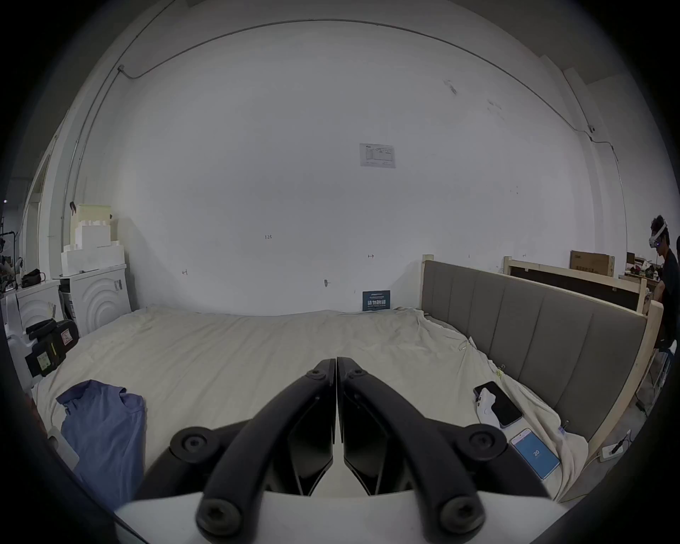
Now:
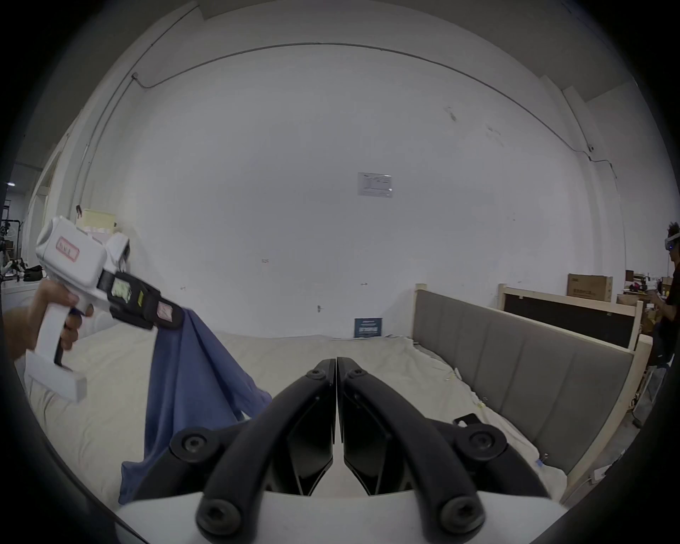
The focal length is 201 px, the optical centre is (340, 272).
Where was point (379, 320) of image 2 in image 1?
[387, 292]
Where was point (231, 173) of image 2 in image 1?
[228, 151]
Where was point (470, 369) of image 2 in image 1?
[485, 337]
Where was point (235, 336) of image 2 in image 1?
[241, 317]
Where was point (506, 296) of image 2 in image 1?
[511, 269]
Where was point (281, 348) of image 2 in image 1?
[289, 325]
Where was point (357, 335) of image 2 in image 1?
[366, 308]
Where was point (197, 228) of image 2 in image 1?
[195, 210]
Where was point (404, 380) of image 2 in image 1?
[419, 350]
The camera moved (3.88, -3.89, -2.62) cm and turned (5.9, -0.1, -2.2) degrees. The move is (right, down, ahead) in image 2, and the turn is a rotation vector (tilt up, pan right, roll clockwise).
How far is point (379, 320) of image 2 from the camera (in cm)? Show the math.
Match in image 1: (387, 292)
Lens distortion: small
With the camera's turn undone = (387, 292) rotated by (-5.9, 0.1, 2.2) degrees = (387, 315)
Parallax in x = 387 - 379 = 8 px, too small to triangulate
Estimated depth ~ 123.3 cm
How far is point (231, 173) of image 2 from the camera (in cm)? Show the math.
Match in image 1: (228, 151)
Lens distortion: too large to triangulate
Estimated depth ~ 112.5 cm
